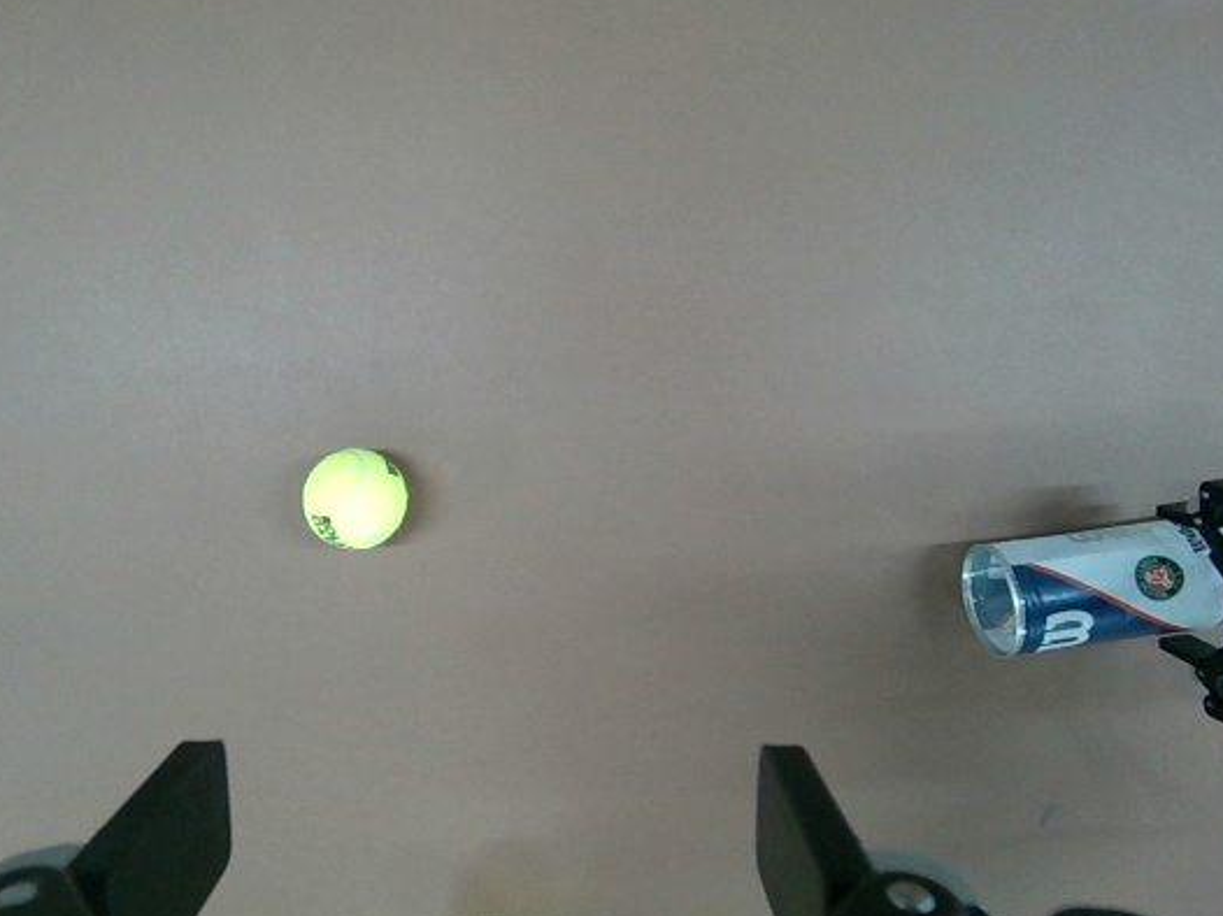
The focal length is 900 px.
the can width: 6.7 centimetres.
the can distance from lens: 54.1 centimetres.
